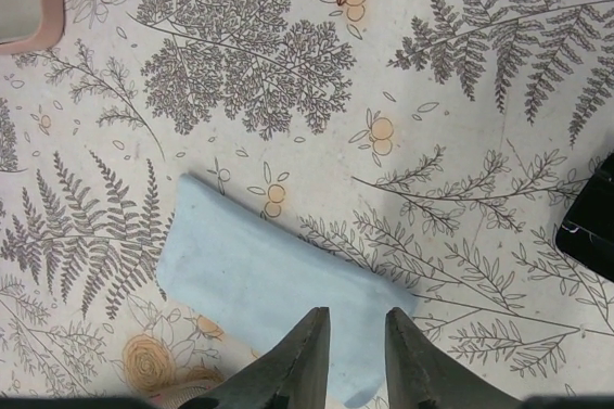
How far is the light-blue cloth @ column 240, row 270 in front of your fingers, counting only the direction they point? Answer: around 7.0 centimetres
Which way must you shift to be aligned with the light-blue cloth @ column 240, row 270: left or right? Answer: left
